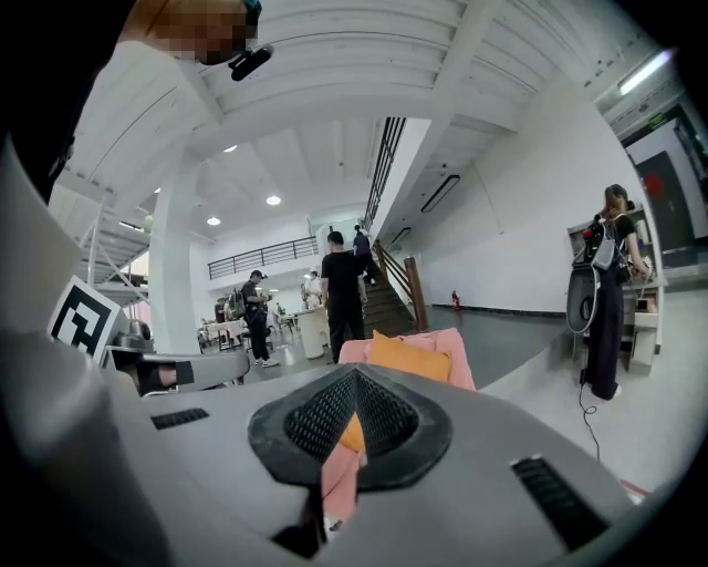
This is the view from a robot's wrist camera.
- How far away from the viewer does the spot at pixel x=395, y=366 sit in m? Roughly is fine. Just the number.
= 0.6
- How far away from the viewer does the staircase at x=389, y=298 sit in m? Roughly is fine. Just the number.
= 3.6
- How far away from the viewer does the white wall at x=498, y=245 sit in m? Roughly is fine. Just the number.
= 2.1
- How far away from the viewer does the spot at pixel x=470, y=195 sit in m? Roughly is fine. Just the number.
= 2.4
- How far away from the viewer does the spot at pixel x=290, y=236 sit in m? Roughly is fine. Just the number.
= 6.5
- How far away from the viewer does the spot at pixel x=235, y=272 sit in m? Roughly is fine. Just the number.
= 6.2
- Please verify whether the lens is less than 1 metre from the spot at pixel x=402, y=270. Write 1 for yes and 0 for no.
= 0
